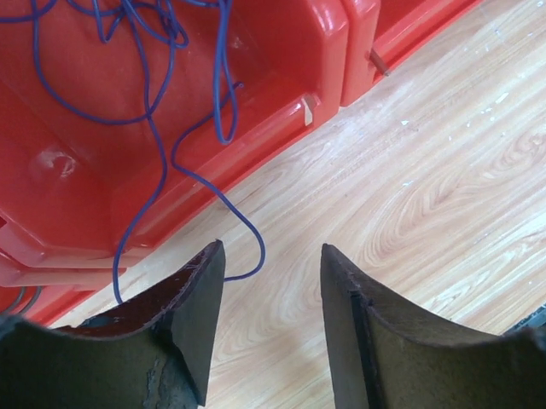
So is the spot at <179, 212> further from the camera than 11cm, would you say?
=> yes
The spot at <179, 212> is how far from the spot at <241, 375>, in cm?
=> 15.6
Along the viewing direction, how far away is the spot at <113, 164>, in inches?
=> 6.9
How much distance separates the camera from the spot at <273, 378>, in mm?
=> 269
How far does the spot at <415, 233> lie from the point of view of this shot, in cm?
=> 25.3
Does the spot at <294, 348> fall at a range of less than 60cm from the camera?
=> yes
